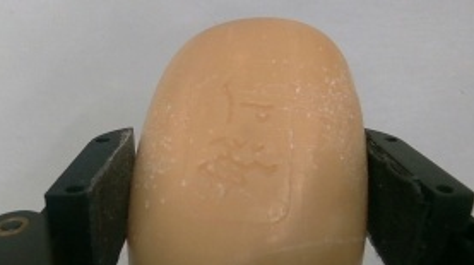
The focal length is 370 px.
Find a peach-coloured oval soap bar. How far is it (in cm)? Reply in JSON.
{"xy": [250, 190], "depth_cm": 7.4}
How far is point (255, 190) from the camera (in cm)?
7.4
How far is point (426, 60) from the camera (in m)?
0.18
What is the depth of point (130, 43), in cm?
18.8
